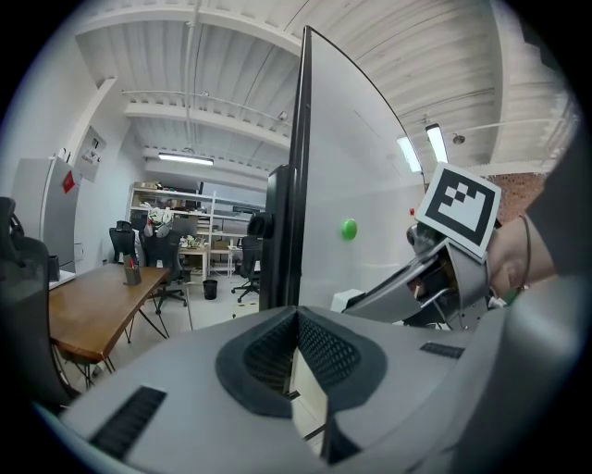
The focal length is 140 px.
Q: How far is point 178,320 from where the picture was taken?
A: 1408 millimetres.
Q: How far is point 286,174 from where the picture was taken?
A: 163 millimetres.
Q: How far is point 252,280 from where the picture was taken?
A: 2415 millimetres.
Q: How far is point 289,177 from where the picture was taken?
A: 164 millimetres.
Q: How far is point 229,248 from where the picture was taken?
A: 3241 millimetres.
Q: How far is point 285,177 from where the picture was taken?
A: 161 millimetres.
